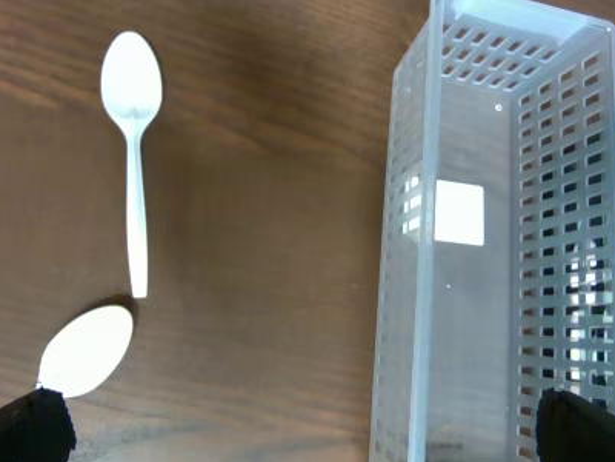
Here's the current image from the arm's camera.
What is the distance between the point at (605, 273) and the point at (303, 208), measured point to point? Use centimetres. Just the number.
18.9
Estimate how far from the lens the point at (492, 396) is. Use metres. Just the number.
0.352
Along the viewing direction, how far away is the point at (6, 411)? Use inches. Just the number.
3.2
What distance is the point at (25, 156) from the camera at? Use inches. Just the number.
12.0
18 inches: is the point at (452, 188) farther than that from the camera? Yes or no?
No
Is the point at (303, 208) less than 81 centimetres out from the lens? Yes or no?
Yes
